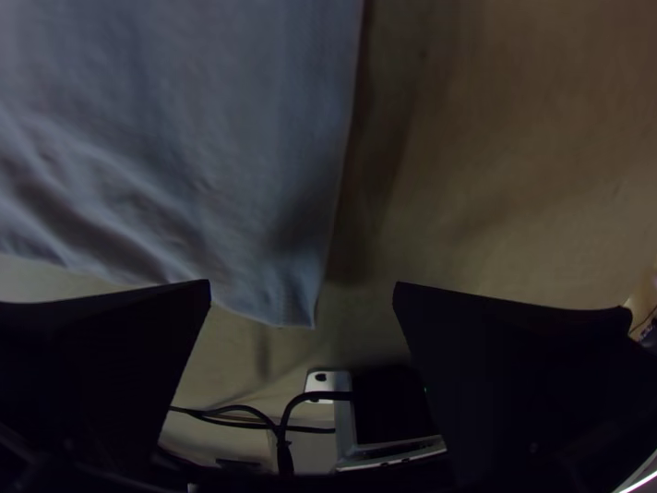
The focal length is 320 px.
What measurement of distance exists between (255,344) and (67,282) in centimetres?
12.1

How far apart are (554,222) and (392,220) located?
93 mm

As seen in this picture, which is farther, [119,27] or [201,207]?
[201,207]

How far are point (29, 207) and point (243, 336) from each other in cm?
13.7

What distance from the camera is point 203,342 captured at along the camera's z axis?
17.5cm

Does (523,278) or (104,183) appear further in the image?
(523,278)

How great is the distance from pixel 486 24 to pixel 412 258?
0.336 ft

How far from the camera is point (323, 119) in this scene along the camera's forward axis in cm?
9.8

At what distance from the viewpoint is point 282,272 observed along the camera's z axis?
139mm

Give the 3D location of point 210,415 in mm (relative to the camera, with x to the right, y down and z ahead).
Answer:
(-108, 167, 259)

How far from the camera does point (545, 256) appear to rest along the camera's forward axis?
0.493ft

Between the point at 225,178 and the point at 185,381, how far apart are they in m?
0.182

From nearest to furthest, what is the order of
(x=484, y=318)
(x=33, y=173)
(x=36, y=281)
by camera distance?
1. (x=484, y=318)
2. (x=33, y=173)
3. (x=36, y=281)

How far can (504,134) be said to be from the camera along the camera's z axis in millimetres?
105

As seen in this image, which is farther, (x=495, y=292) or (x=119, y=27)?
(x=495, y=292)

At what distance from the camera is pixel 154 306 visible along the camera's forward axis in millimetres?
72

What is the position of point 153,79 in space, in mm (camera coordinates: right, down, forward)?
(-58, -54, 83)

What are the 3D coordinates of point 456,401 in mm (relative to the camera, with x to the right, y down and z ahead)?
(36, 43, 75)

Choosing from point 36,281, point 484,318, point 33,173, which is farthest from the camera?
point 36,281

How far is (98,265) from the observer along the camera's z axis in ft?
0.419

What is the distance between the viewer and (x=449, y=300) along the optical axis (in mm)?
81

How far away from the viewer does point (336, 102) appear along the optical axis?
0.095 metres

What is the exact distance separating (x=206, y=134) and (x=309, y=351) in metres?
0.136
